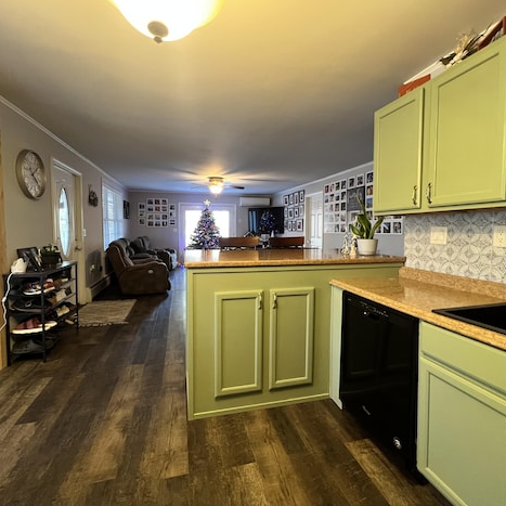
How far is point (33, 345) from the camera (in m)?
2.701
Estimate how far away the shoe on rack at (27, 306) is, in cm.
267.8
